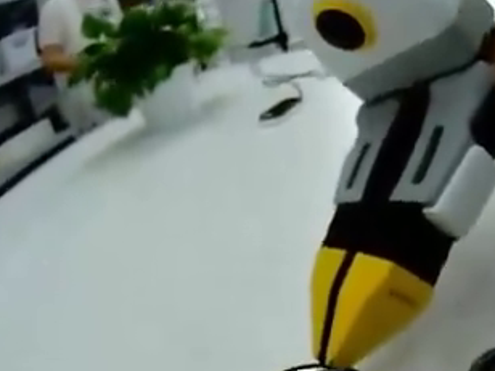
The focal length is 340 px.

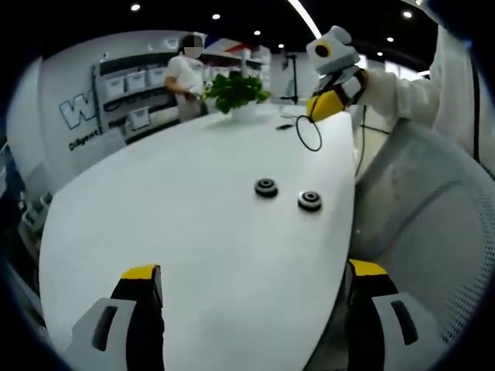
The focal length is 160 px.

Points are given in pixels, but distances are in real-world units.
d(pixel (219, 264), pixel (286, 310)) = 0.102 m
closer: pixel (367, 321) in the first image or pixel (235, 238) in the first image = Pixel (367, 321) in the first image
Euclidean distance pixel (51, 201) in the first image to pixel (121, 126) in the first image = 0.519 m
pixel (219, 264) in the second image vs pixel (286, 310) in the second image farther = Pixel (219, 264) in the second image
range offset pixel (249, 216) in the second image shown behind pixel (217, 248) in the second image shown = 0.050 m
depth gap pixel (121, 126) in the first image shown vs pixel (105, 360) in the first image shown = 0.838 m
